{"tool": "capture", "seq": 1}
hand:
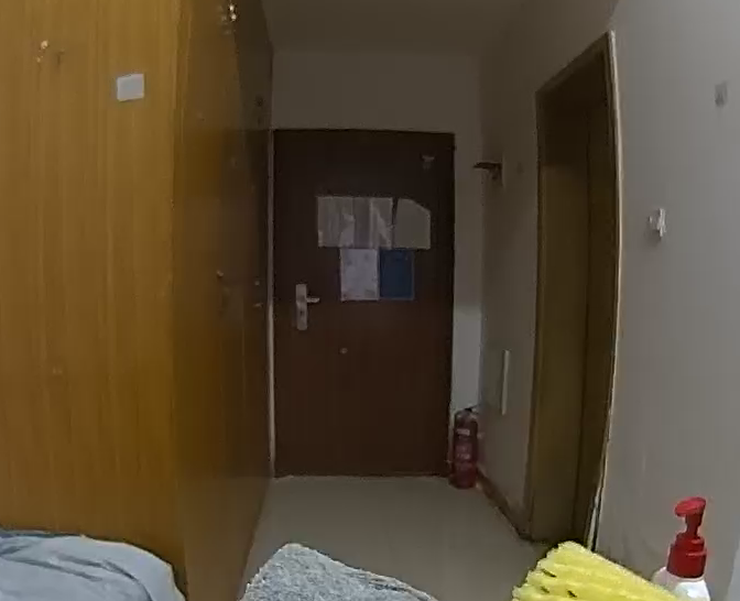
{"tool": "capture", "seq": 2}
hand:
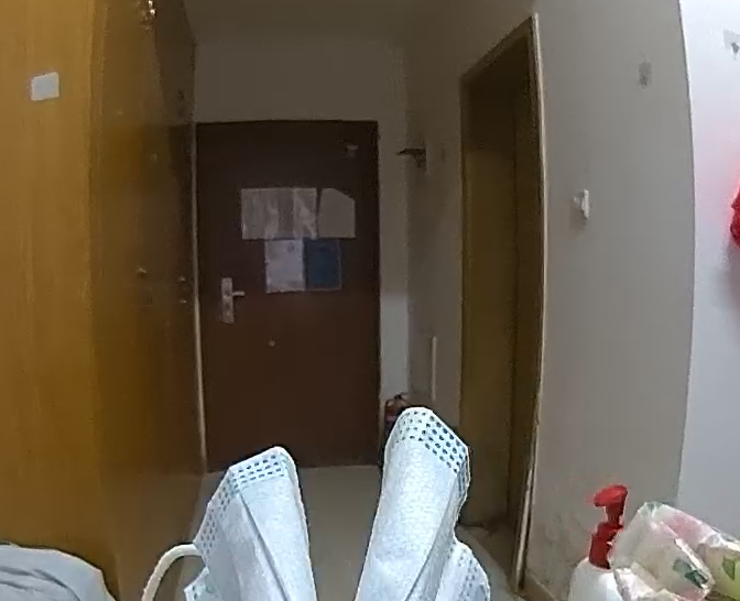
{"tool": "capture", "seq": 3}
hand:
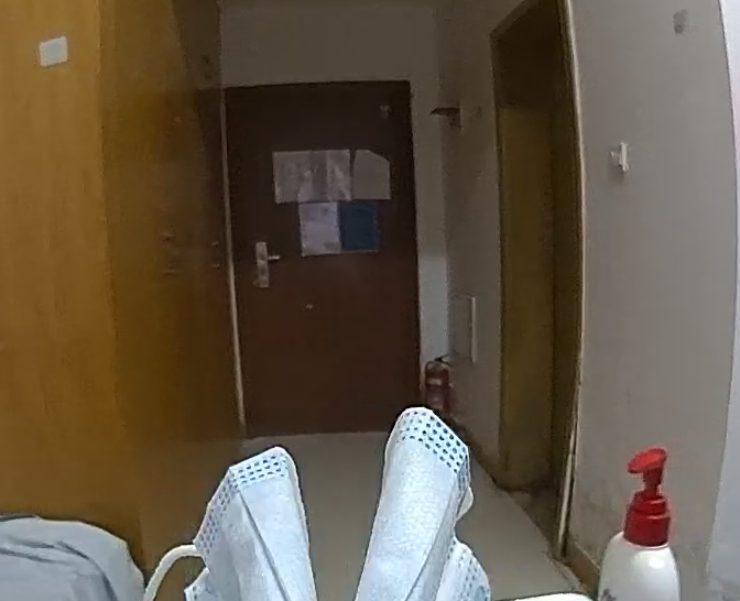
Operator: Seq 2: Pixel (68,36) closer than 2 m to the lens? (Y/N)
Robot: Y
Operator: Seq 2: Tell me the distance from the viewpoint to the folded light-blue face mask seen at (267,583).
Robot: 0.11 m
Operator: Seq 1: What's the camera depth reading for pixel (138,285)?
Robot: 1.35 m
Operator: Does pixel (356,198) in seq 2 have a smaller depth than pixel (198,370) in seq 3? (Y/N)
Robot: N
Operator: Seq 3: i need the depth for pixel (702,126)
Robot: 1.42 m
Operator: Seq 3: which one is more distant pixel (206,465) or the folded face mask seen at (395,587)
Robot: Pixel (206,465)
